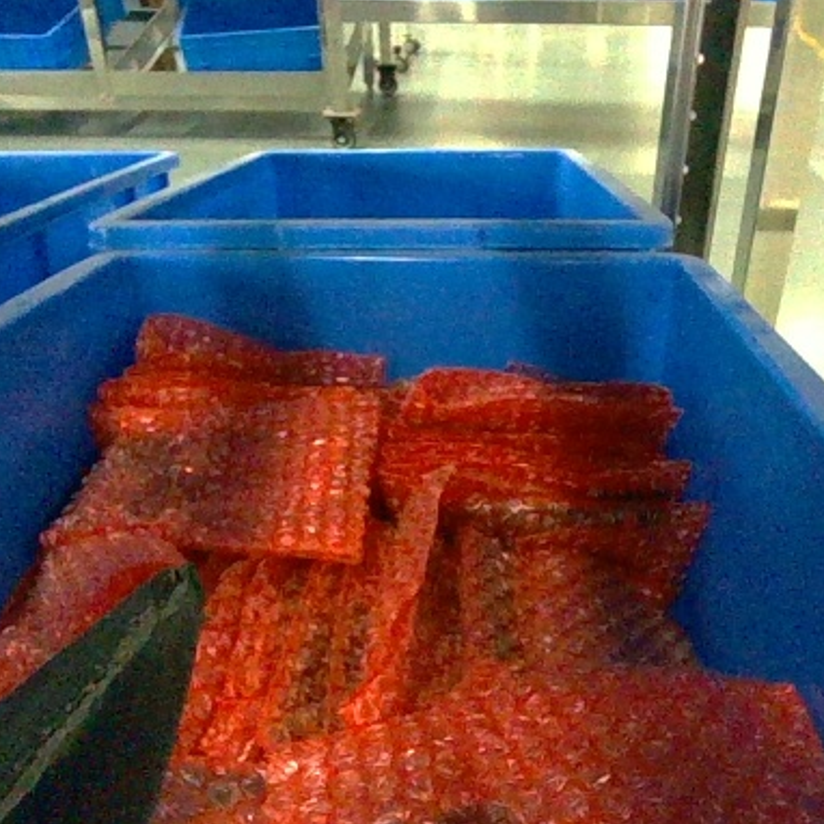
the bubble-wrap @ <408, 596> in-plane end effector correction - left by 3.2 cm and down by 15.3 cm
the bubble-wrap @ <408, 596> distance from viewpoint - 31.8 cm
